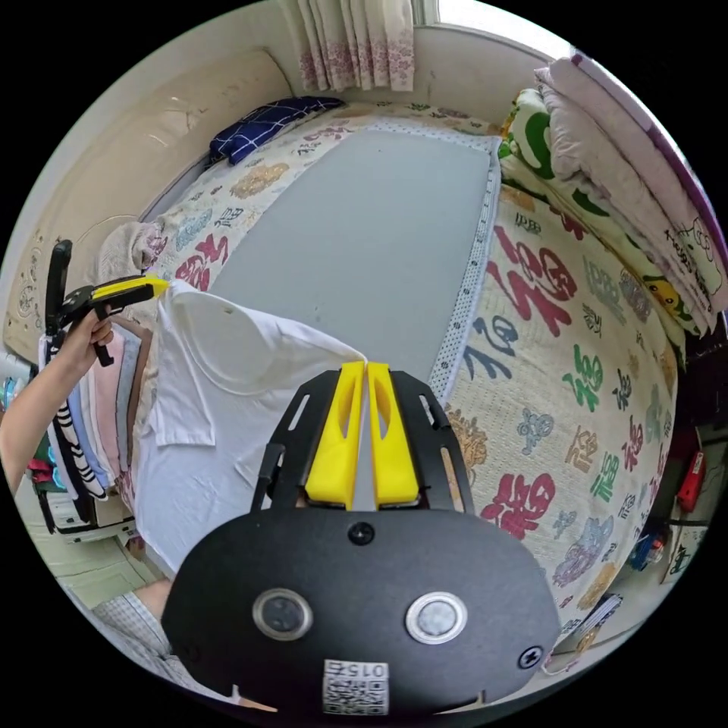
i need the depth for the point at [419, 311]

Roughly 13.4 inches.

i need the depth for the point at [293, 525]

Roughly 1.8 inches.

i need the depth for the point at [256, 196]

Roughly 18.5 inches.

